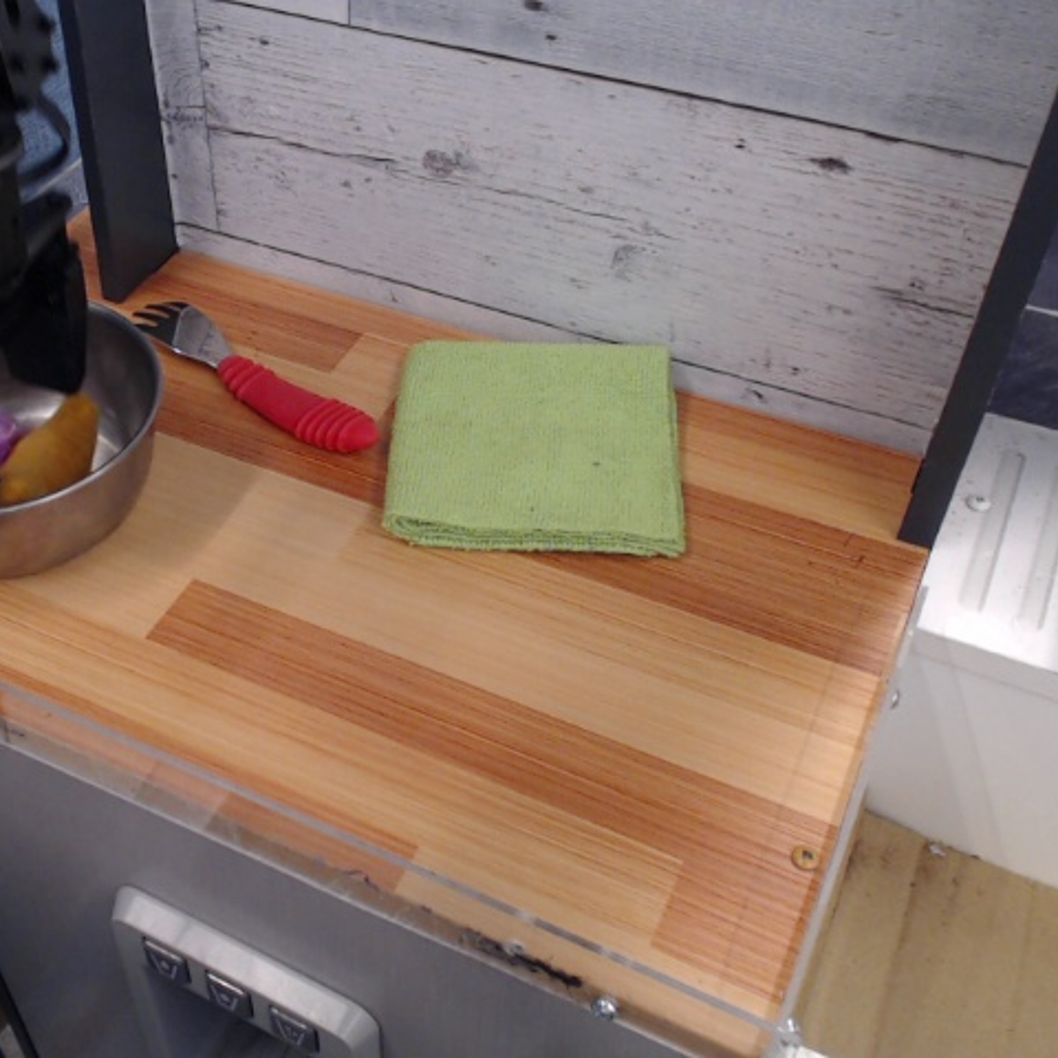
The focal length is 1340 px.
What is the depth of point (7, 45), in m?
0.364
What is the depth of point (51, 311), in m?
0.461
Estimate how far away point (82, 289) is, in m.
0.463
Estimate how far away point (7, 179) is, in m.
0.404
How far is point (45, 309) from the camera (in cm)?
46.1
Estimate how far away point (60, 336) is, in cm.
46.7
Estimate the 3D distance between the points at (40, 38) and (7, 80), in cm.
2.3
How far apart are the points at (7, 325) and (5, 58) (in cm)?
9.9
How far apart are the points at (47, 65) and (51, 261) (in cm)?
7.4
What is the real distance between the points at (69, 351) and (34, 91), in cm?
10.4
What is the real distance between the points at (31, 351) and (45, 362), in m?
0.006
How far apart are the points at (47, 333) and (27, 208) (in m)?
0.044
